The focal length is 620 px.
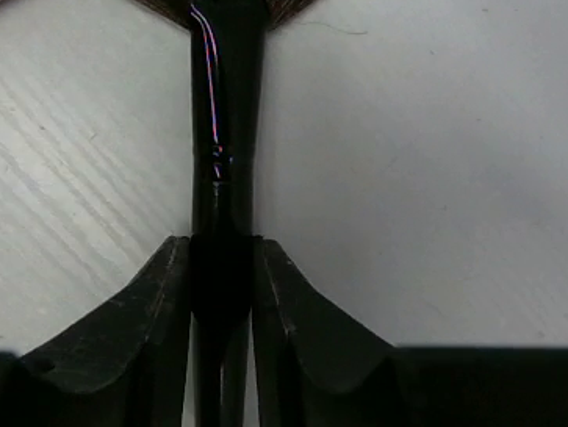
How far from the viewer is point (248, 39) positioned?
0.133 meters

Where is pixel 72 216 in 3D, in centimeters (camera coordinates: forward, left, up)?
(14.6, 5.1, -0.1)

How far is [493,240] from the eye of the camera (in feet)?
0.499

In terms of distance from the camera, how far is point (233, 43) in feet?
0.432

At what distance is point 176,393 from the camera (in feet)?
0.340

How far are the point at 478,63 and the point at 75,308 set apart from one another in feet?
0.369

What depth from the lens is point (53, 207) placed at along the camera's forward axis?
0.145 metres

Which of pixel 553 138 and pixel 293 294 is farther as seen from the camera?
pixel 553 138

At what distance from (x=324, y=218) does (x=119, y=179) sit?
5.0 cm

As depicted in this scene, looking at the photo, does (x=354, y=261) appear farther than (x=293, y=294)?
Yes

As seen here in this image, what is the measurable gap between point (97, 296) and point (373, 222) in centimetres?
7.0

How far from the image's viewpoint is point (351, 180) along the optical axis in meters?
0.147

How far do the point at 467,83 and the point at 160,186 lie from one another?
7.5cm

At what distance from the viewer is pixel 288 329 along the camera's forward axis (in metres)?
0.090

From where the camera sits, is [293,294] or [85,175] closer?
[293,294]

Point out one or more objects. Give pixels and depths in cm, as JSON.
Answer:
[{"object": "table", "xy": [554, 121], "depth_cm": 14.6}]

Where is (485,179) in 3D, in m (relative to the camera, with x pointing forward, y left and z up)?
(0.149, -0.047, 0.008)

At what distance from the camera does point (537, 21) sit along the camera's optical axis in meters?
0.141
